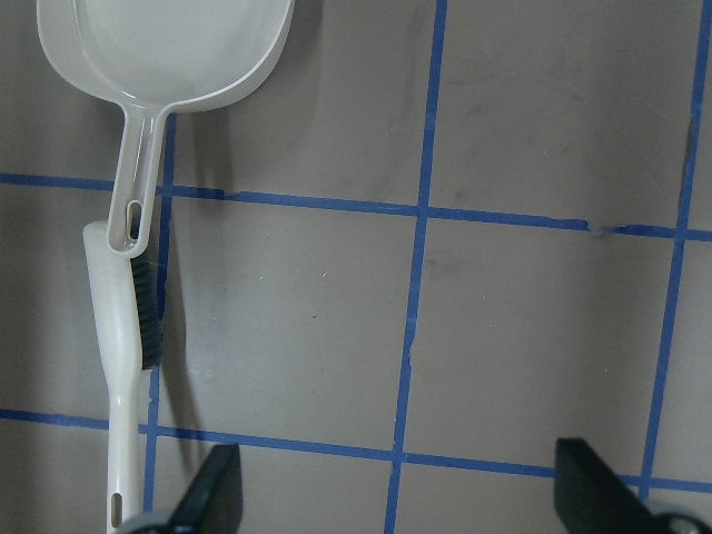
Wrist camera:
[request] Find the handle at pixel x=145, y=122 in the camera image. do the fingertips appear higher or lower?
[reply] Lower
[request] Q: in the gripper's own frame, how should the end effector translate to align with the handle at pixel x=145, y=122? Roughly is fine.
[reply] Left: 7 inches, then up: 6 inches
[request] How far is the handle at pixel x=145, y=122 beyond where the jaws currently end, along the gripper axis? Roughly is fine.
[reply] Approximately 11 inches
